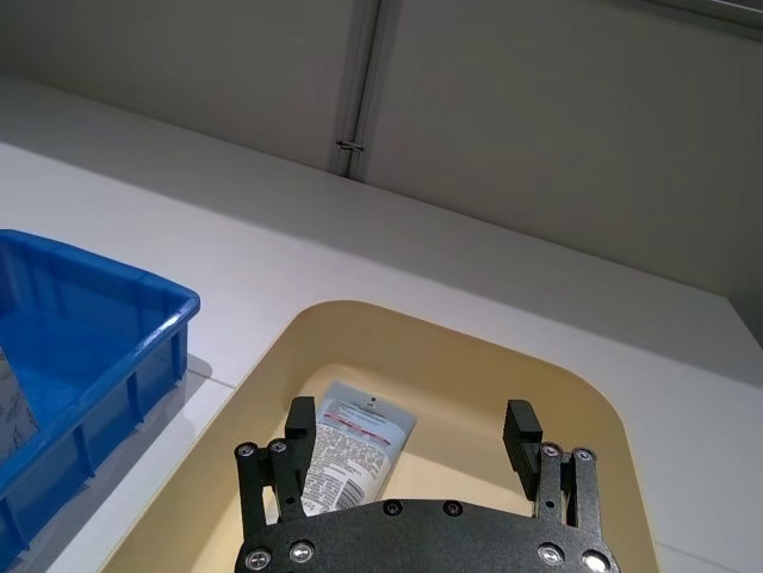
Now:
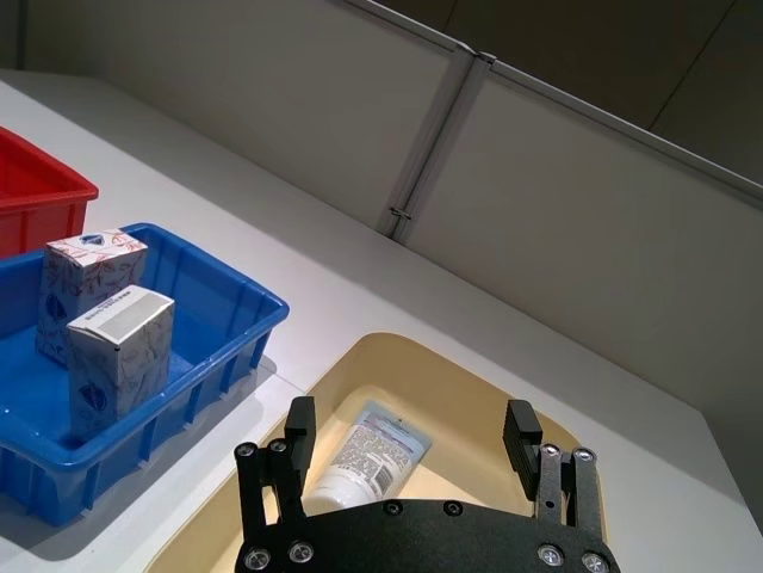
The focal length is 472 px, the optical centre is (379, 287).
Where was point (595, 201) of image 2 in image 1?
[570, 81]
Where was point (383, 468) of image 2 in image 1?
[346, 483]
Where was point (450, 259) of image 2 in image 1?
[417, 187]
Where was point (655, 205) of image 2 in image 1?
[642, 71]
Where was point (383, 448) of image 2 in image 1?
[348, 452]
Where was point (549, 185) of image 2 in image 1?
[513, 74]
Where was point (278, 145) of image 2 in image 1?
[195, 96]
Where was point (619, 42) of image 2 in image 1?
out of view
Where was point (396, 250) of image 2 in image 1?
[354, 189]
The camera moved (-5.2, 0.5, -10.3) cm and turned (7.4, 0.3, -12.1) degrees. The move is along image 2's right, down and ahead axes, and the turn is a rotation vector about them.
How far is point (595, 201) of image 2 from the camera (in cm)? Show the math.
Match in image 1: (570, 81)
Lens distortion: small
Without the rotation = (570, 81) rotated by (-7.4, -0.3, 12.1) degrees = (591, 192)
Disparity in y = 192 - 201 = -9 px, too small to triangulate
Depth ~ 78.7 cm
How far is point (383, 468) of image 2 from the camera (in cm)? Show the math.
Match in image 1: (346, 483)
Lens distortion: small
Without the rotation = (346, 483) rotated by (-7.4, -0.3, 12.1) degrees = (292, 546)
Disparity in x = 292 - 383 = -91 px
Pixels from centre = 292 - 379 = -87 px
Depth = (focal length * move right - pixels from centre * move ahead) / disparity = (472 * (-5.2) - (-87) * (-10.3)) / (-91) = (-2454.4 - 896.1) / (-91) = -3350.5 / (-91) = 36.8 cm
